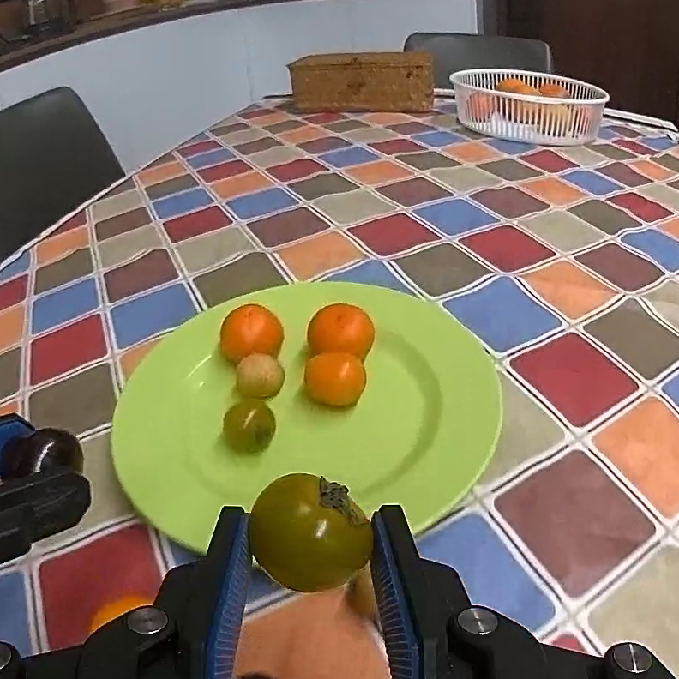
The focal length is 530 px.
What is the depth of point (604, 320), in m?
0.336
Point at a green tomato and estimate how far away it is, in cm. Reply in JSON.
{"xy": [309, 541], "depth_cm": 10.4}
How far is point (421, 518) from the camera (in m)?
0.216
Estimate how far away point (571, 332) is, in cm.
32.9
